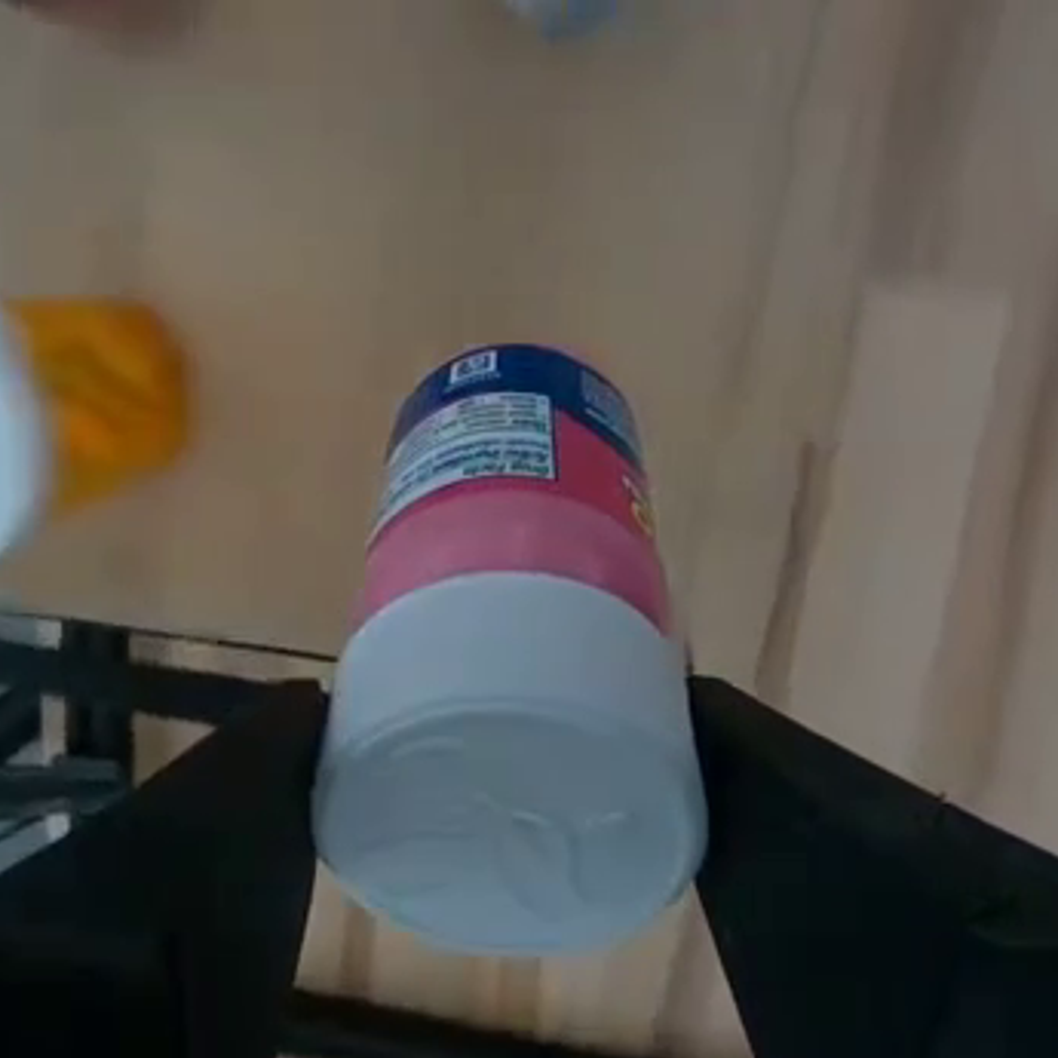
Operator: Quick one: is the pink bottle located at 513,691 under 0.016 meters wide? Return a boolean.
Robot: False
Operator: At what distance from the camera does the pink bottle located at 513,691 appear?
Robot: 8.6 centimeters.
